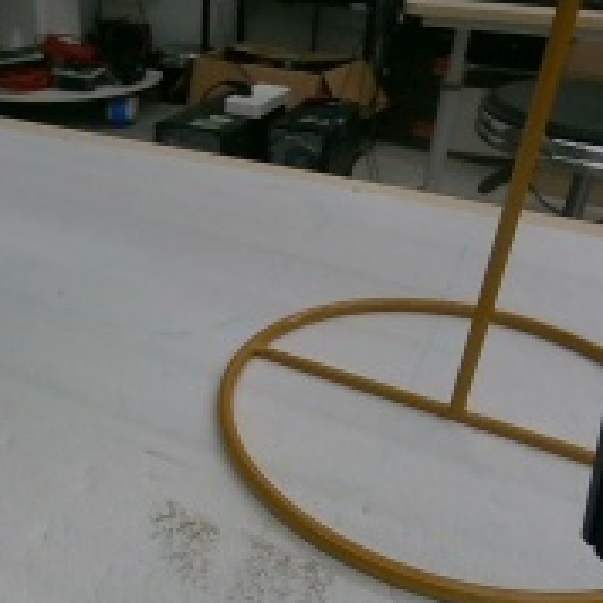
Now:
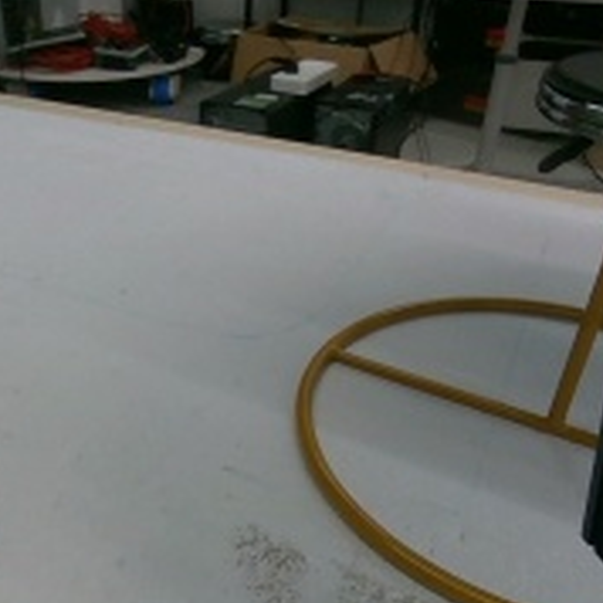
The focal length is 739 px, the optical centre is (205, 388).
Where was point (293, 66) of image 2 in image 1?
[246, 89]
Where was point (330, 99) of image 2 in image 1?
[282, 123]
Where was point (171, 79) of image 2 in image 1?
[129, 100]
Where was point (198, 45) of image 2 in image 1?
[155, 68]
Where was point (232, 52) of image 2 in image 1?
[188, 75]
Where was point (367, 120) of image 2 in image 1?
[319, 142]
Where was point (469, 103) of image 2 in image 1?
[417, 128]
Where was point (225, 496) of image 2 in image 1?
[146, 476]
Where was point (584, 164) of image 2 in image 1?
[528, 188]
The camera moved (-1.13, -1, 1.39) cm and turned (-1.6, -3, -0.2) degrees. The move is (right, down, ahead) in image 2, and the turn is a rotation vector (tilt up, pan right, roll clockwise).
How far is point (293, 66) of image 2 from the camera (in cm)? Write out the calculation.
In image 1: (246, 89)
Lens distortion: small
Without the rotation = (246, 89) rotated by (1.6, 3, 0.2) degrees = (287, 64)
Parallax in x = 287 - 293 = -6 px, too small to triangulate
Depth by eye ≈ 173.4 cm
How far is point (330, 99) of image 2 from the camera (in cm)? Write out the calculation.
In image 1: (282, 123)
Lens distortion: small
Without the rotation = (282, 123) rotated by (1.6, 3, 0.2) degrees = (323, 98)
Parallax in x = 323 - 330 = -7 px, too small to triangulate
Depth by eye ≈ 168.9 cm
